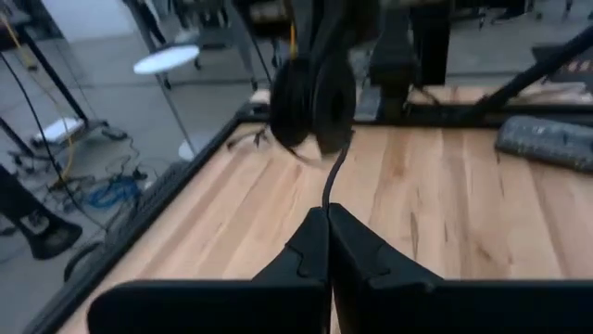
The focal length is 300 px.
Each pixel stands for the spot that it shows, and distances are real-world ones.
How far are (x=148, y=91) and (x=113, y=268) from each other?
11.714 feet

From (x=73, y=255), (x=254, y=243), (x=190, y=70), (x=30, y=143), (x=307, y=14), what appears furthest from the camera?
(x=190, y=70)

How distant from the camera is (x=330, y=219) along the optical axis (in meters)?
0.093

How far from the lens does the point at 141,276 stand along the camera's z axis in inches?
17.92

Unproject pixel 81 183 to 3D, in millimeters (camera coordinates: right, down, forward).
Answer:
(-1634, 101, 2229)

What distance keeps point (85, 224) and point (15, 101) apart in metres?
2.083

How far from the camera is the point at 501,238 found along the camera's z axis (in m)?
0.394

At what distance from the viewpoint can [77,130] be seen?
2.547m

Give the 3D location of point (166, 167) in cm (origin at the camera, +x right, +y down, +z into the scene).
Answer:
(-96.9, -1.7, 218.7)

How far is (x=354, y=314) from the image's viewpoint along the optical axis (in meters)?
0.073

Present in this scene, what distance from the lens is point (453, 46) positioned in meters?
2.753

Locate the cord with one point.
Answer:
[333,173]

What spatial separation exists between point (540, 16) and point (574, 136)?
347.9cm

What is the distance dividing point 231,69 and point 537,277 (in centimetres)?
364.5

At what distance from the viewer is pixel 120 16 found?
4.783 metres

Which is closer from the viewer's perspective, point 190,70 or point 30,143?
point 30,143

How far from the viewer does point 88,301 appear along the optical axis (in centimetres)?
43.5

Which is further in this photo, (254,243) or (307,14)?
(254,243)
